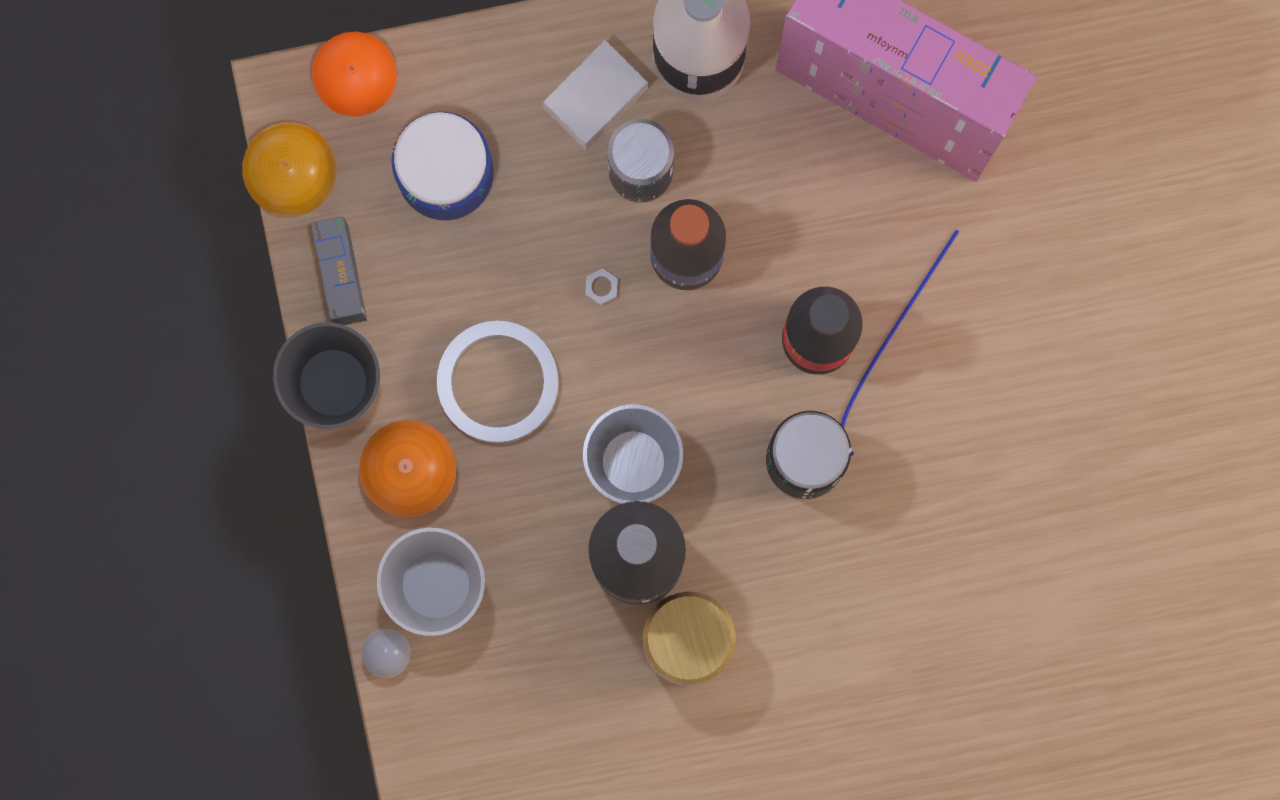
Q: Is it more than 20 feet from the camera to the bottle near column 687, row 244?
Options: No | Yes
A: No
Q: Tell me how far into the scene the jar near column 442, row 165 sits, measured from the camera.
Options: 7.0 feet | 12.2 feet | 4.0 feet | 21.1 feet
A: 12.2 feet
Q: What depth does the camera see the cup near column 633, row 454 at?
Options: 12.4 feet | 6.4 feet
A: 12.4 feet
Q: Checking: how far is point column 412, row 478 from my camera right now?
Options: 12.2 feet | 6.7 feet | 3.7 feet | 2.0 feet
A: 12.2 feet
